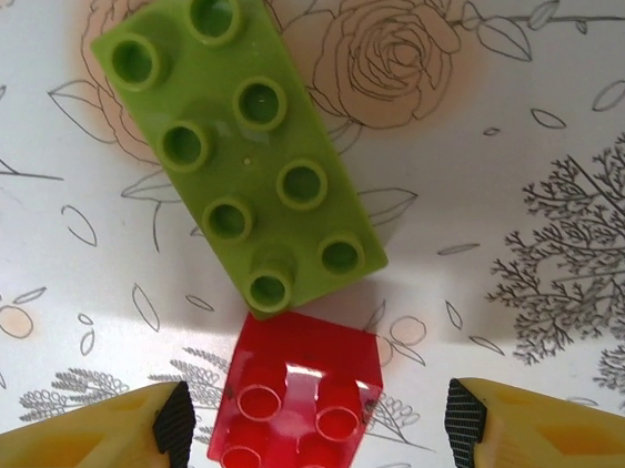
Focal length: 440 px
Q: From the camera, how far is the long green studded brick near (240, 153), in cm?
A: About 8.2 centimetres from the camera.
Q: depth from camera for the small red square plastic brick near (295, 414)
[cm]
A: It's roughly 9.2 centimetres from the lens.
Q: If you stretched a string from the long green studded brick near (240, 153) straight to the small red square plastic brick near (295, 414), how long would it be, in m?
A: Best guess: 0.056 metres.
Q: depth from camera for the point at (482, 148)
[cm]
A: It's about 9.0 centimetres away.
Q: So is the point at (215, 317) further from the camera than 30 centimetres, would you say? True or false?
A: false
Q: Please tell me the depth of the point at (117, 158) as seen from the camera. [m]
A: Approximately 0.094 metres.
